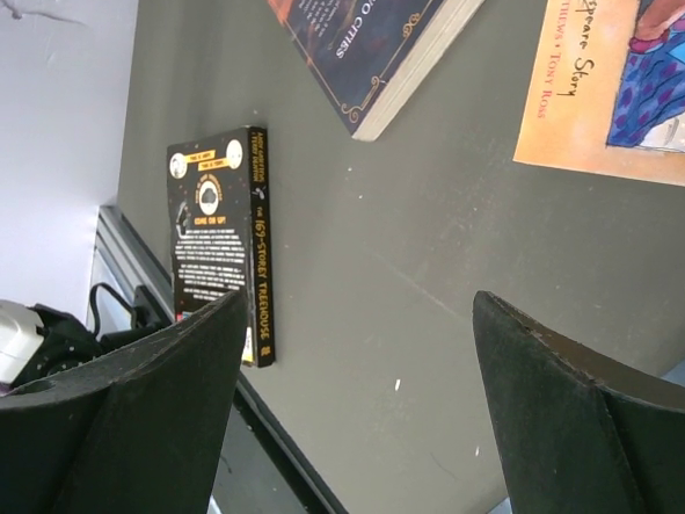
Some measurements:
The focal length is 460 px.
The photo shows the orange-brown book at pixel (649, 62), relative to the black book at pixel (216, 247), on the right.
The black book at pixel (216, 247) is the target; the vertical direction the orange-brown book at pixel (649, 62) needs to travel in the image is down.
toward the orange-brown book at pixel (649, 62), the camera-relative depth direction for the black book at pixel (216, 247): closer
